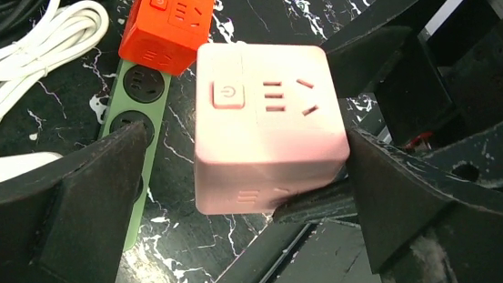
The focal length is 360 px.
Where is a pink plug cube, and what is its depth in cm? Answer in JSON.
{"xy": [272, 144], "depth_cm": 13.2}
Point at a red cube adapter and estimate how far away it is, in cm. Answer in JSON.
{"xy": [171, 13], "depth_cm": 28.4}
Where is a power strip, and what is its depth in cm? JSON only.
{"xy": [141, 87], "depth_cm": 31.3}
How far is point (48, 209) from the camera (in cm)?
7.5
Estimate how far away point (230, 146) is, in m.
0.129
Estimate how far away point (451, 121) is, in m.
0.173
